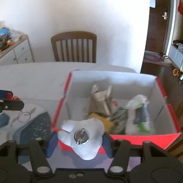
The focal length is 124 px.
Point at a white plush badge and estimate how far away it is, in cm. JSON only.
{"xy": [83, 138], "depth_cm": 12.8}
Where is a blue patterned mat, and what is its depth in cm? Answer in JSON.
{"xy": [32, 129], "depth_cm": 36.8}
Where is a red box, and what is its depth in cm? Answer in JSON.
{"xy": [141, 138], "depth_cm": 21.7}
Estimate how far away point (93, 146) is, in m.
0.129
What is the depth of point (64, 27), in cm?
107.8
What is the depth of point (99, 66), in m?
0.601
